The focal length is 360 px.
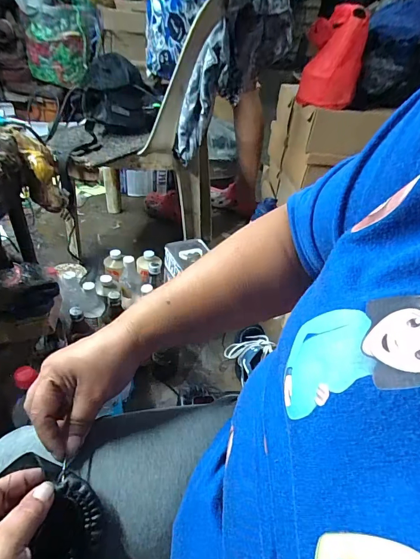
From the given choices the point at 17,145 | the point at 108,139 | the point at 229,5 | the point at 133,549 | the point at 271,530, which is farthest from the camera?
the point at 108,139

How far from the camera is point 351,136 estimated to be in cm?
106.6

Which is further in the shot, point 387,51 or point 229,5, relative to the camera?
point 387,51

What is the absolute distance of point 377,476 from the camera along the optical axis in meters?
0.128

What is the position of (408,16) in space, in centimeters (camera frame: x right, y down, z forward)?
(47.6, -61.9, 102.1)

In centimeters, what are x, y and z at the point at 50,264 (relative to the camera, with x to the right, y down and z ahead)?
(-52.1, -3.7, 114.9)

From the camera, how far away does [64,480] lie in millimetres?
254

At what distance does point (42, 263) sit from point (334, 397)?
1.154m

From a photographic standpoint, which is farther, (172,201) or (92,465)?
(172,201)

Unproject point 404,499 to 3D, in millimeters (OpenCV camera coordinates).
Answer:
(68, 78, 119)

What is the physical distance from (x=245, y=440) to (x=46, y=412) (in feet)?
0.554

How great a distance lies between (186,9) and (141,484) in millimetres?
1209

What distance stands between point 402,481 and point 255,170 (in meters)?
1.641

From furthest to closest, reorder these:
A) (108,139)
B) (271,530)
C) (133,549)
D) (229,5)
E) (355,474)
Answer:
(108,139)
(229,5)
(133,549)
(271,530)
(355,474)

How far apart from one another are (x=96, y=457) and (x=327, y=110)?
0.997 metres

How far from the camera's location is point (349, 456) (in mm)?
137

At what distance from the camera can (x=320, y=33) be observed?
1048 millimetres

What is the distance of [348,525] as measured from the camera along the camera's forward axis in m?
0.123

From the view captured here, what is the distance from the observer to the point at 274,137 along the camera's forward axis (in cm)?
130.6

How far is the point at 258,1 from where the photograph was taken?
33.41 inches

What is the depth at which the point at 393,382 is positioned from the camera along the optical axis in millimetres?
143

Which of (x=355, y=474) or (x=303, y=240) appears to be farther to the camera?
(x=303, y=240)

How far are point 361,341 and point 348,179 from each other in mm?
152
